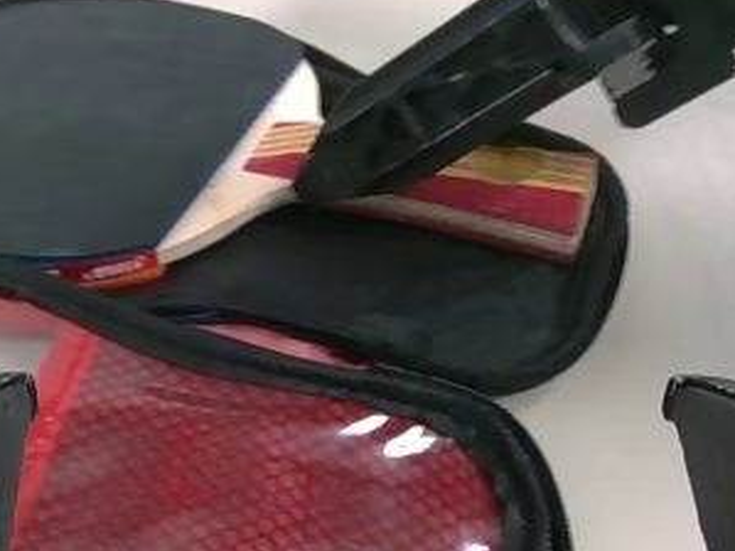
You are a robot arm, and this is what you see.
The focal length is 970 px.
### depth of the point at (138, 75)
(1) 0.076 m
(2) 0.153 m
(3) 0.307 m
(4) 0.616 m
(3) 0.307 m

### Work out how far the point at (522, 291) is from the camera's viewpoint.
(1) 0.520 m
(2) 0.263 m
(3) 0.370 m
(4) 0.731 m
(2) 0.263 m

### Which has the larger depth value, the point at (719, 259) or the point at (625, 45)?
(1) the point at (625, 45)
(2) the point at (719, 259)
(2) the point at (719, 259)

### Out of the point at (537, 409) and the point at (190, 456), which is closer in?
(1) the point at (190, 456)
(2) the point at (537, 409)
(1) the point at (190, 456)

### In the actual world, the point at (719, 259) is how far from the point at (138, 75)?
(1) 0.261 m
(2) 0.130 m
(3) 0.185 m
(3) 0.185 m

